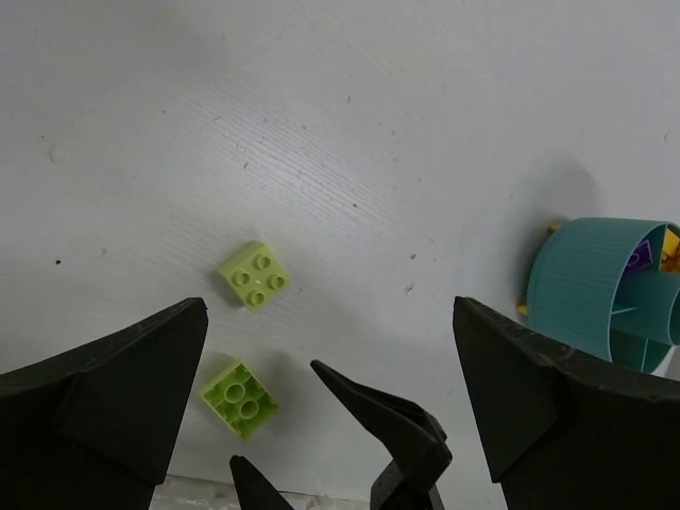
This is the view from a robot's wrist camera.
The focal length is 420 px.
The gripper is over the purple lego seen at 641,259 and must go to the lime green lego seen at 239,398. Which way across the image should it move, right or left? Left.
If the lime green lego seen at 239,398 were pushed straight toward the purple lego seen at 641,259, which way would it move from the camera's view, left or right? Right.
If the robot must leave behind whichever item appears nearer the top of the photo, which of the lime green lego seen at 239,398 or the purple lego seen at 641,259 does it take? The lime green lego.
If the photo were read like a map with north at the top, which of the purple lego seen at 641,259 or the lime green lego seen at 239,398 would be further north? The purple lego.
